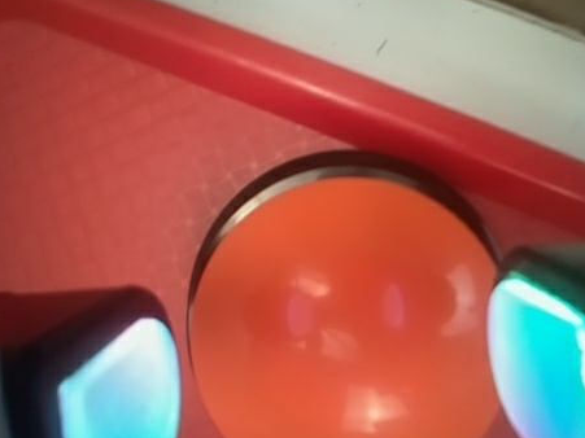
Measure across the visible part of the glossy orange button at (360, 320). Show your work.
Actual span: about 6.4 cm
Edges: (190, 320), (485, 320)
Apparent span = 485 - 190 = 295 px
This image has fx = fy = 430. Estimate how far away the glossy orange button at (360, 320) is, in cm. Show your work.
Depth = focal length * actual span / apparent span = 430 * 6.4 / 295 = 9.3 cm
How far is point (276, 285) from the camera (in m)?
0.092
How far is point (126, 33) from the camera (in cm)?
12.6
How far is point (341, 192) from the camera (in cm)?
9.4
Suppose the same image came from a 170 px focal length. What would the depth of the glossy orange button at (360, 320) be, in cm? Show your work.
Depth = focal length * actual span / apparent span = 170 * 6.4 / 295 = 3.7 cm
